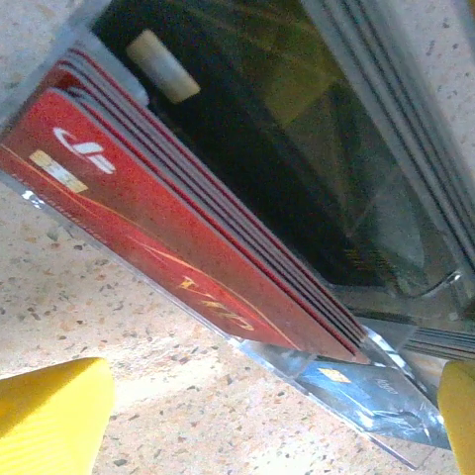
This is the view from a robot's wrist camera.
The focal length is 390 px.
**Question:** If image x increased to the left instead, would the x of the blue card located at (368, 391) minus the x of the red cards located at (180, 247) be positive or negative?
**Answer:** negative

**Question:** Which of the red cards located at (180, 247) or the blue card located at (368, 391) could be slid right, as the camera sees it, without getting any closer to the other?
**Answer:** the blue card

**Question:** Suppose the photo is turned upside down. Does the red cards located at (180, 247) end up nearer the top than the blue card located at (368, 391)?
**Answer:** no

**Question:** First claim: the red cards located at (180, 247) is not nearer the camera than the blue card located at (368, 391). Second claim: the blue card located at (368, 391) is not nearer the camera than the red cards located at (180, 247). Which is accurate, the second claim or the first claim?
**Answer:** the second claim

